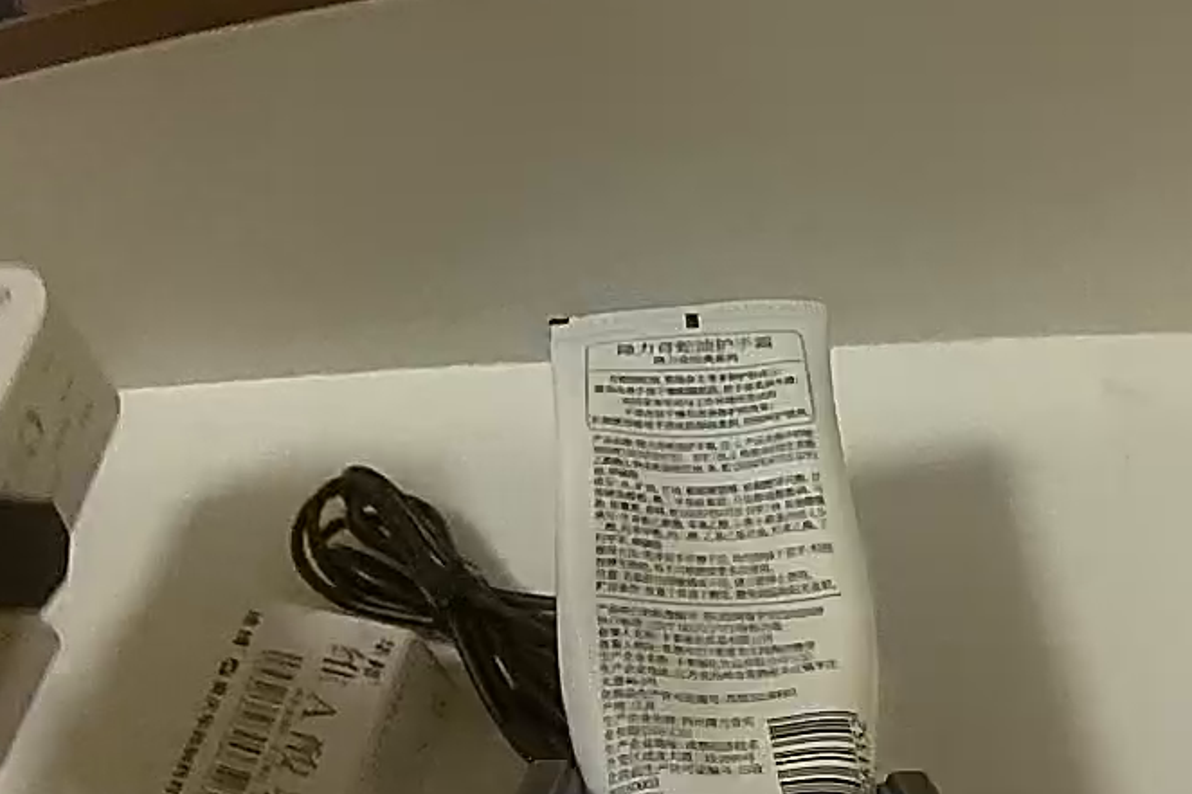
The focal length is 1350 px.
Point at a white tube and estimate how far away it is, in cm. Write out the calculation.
Position in the image: (708, 562)
Endpoints: (575, 748), (868, 729)
Apparent size = sqrt((868 - 575)^2 + (748 - 729)^2) = 294 px
Real size ≈ 3.2 cm
Depth = focal length * real size / apparent size = 1350 * 3.2 / 294 = 14.7 cm
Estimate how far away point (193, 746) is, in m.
0.233
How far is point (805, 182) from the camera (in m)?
0.255
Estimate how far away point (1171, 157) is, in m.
0.239
